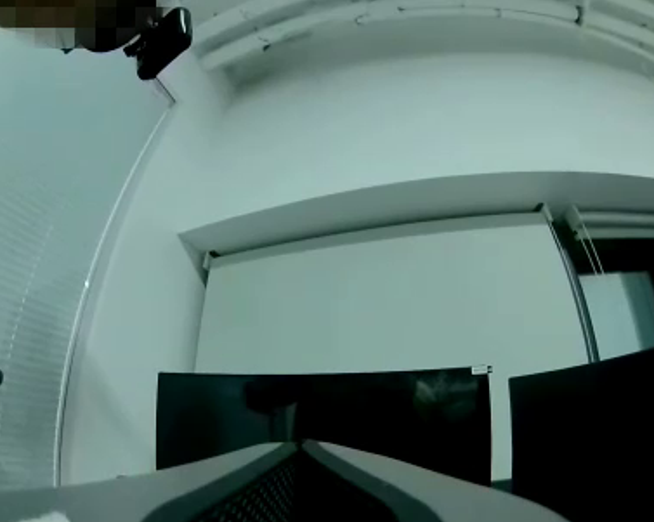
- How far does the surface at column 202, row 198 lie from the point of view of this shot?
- 99.3 centimeters
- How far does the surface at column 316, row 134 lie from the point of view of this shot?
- 100.2 centimeters
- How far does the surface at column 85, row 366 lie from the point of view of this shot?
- 47.3 centimeters
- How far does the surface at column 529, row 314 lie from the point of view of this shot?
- 63.6 centimeters
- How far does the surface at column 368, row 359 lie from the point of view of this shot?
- 68.3 centimeters
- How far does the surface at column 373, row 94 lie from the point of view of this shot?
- 107.1 centimeters
